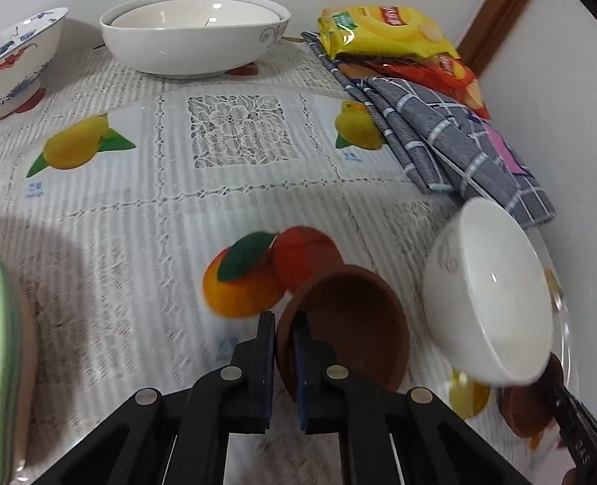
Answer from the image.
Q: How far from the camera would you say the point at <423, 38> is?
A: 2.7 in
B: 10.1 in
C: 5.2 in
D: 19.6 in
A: B
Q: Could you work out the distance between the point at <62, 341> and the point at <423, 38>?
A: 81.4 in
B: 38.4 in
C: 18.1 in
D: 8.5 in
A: C
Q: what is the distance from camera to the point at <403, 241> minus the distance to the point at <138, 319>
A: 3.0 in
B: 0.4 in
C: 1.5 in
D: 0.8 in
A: A
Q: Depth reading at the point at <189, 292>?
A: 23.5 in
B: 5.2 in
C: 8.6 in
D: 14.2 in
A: B
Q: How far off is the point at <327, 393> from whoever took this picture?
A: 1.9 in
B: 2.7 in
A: B
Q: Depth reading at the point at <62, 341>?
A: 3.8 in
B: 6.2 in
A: A
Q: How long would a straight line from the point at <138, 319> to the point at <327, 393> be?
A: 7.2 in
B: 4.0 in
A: B
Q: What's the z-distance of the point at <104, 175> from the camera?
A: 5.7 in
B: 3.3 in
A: A
